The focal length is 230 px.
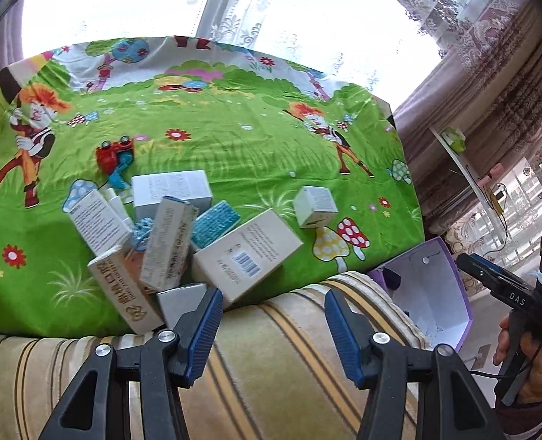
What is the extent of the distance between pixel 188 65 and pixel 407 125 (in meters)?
0.946

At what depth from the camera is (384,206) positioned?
419 millimetres

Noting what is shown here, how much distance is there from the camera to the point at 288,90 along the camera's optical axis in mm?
560

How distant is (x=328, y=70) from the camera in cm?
70.3

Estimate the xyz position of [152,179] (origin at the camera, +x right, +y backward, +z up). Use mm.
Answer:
(-123, -215, 43)

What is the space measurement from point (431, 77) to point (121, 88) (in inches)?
45.71

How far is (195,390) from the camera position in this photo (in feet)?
0.360

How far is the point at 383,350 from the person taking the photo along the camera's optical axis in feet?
0.212

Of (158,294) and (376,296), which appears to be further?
(376,296)

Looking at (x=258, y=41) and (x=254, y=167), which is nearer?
(x=254, y=167)

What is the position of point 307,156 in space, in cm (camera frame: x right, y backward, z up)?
(6.7, -40.7, 11.7)

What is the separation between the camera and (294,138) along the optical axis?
42.3cm

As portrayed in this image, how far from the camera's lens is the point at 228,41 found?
519 millimetres

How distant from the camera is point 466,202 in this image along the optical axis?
4.035 ft

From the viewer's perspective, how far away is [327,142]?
1.529 ft

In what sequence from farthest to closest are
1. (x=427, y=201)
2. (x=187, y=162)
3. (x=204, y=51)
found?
(x=427, y=201) > (x=204, y=51) > (x=187, y=162)

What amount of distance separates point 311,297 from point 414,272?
1.499 ft

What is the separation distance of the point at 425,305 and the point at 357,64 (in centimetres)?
87.3

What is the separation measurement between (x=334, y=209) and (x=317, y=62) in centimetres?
66.7

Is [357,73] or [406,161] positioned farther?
[406,161]

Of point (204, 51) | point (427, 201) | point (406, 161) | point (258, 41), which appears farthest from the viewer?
point (427, 201)

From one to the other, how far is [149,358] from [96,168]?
277 mm

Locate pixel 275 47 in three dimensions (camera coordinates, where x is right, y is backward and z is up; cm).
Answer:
(1.2, -58.1, 55.0)
